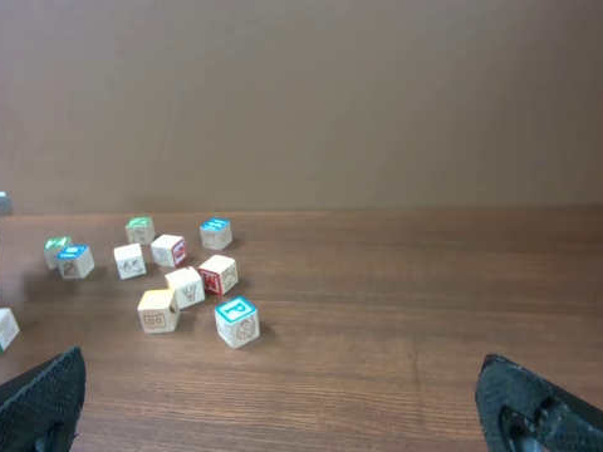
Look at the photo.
So how far away from us is the top cube at (x=216, y=230) in this picture?
A) 529mm
B) 901mm
C) 1535mm
D) 2617mm
Answer: A) 529mm
How much is the width of the pale wooden cube at (x=157, y=308)?
A) 37mm
B) 14mm
C) 9mm
D) 23mm
Answer: A) 37mm
